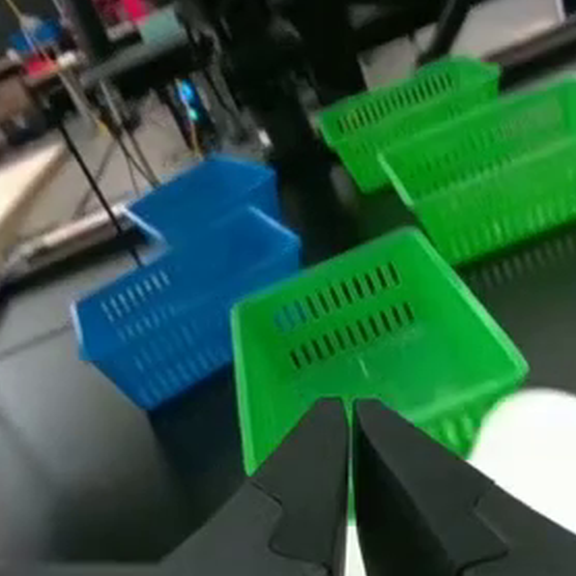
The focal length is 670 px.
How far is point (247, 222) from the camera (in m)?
0.528
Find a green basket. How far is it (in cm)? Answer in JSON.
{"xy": [496, 175], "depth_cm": 44.7}
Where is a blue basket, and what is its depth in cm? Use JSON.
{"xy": [160, 342], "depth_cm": 46.6}
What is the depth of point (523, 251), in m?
0.447
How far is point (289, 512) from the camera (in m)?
0.068
